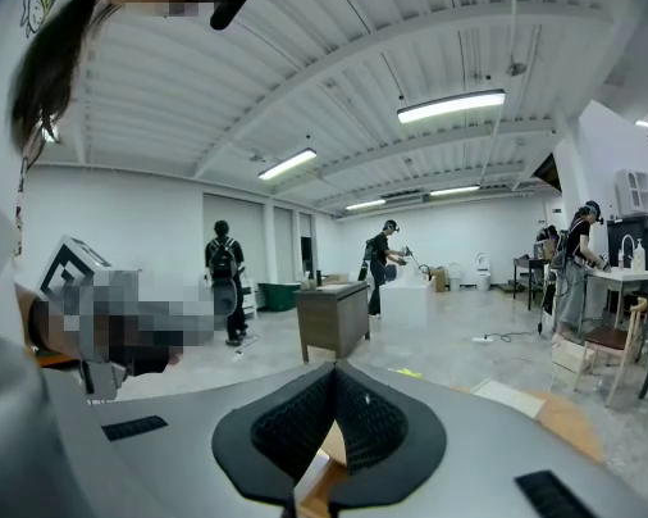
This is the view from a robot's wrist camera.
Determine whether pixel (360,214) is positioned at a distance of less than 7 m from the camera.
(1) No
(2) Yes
2
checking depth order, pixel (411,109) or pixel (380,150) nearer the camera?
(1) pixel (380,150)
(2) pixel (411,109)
2
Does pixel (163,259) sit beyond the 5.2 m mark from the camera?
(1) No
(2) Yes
1
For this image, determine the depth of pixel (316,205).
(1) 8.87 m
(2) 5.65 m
2
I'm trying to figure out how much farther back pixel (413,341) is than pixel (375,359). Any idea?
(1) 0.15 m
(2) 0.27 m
2
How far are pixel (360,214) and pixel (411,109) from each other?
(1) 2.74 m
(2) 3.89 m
2
